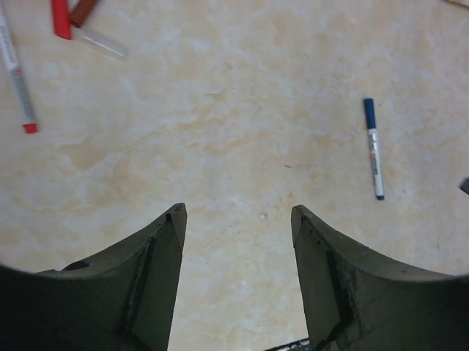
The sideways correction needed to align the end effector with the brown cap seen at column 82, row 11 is 14.4 cm to the left.
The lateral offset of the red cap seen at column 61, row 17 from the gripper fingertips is 16.0 cm to the left.
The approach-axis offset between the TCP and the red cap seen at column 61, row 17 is 18.7 cm.
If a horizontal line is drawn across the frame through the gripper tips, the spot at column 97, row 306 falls below it.
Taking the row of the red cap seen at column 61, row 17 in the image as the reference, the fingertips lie below it.
